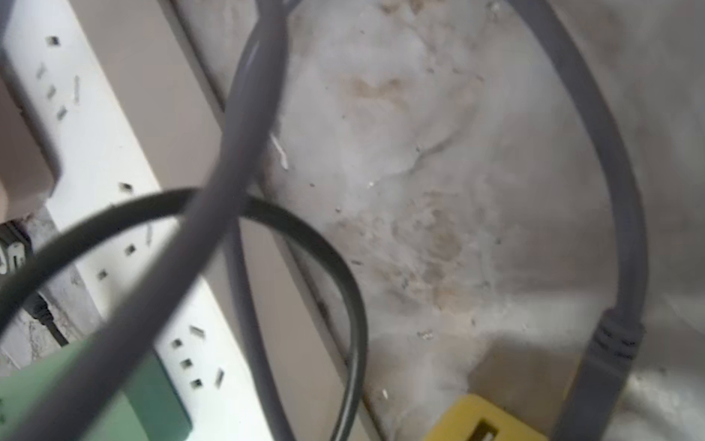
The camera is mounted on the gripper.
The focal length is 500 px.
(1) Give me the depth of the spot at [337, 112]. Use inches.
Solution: 5.1 inches
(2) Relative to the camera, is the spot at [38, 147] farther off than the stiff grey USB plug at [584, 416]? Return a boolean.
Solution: true
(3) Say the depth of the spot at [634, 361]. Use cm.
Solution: 9.6 centimeters
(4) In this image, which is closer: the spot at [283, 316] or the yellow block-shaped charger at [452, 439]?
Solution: the yellow block-shaped charger at [452, 439]
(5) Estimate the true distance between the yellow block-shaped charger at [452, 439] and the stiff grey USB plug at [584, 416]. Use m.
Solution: 0.030 meters
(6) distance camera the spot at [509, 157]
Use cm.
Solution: 10.1 centimeters
